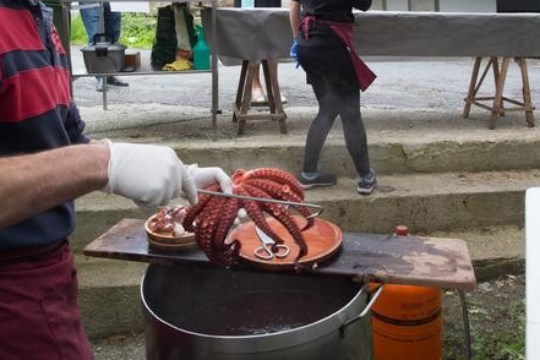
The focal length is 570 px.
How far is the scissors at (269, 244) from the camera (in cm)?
197.5
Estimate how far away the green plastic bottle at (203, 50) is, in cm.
490.2
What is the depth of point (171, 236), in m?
2.072
